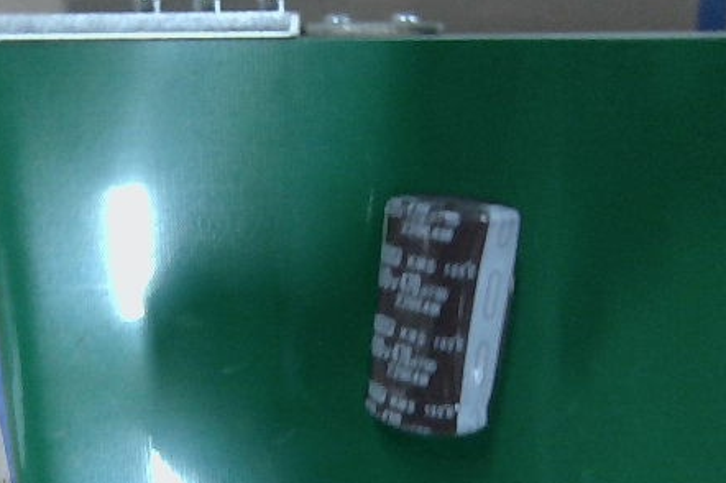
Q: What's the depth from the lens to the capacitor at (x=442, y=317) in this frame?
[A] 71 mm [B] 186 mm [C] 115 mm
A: B
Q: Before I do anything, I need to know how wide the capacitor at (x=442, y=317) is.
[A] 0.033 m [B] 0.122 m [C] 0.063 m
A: A
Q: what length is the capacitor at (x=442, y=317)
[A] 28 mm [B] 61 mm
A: B
